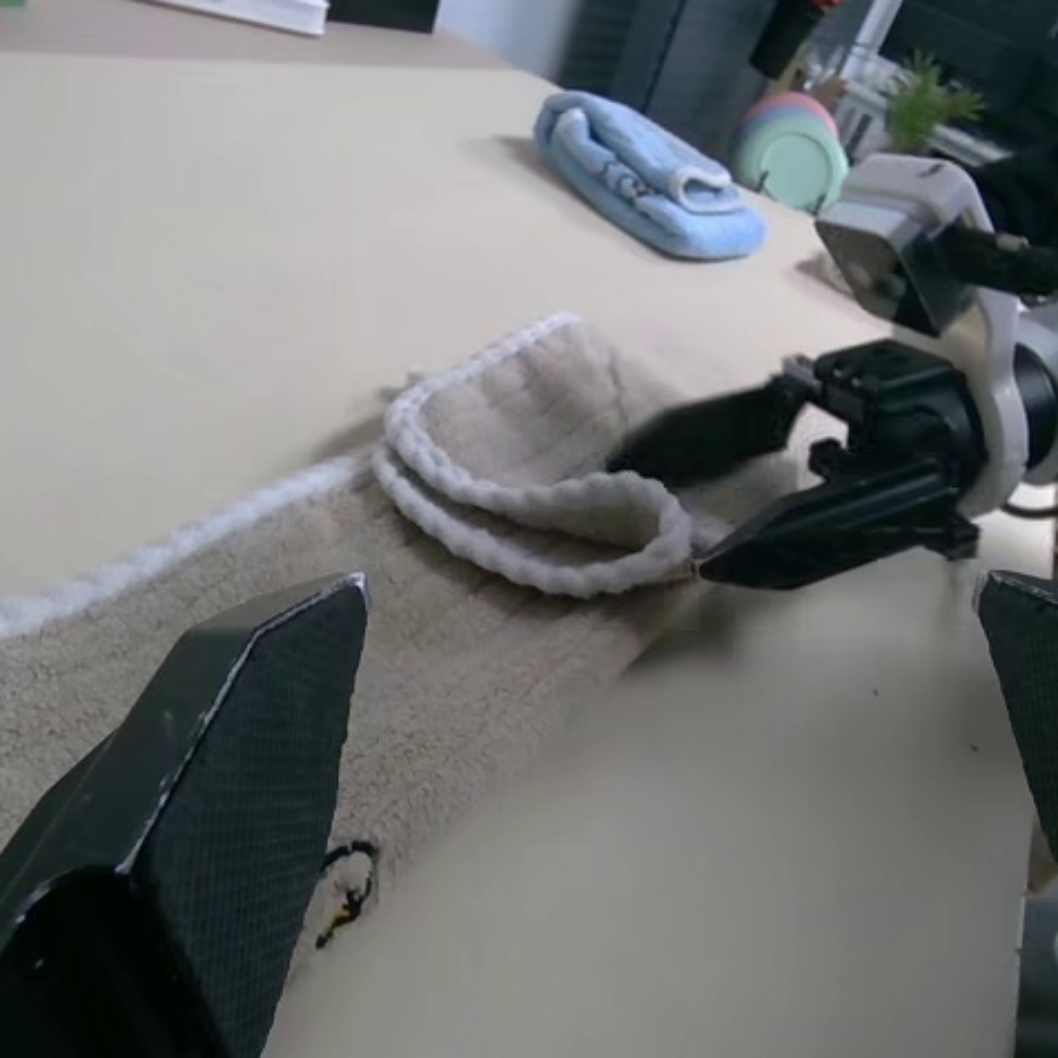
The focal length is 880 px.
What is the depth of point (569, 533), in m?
0.26
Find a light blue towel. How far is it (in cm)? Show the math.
Pixel: (673, 199)
Endpoints: (541, 113), (755, 251)
Size in the image = √((755 - 541)² + (251 - 113)²) = 255 px
Real size ≈ 18.4 cm
Depth = focal length · real size / size in the image = 880 · 18.4 / 255 = 63.5 cm
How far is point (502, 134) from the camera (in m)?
0.67
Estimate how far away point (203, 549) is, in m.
0.22
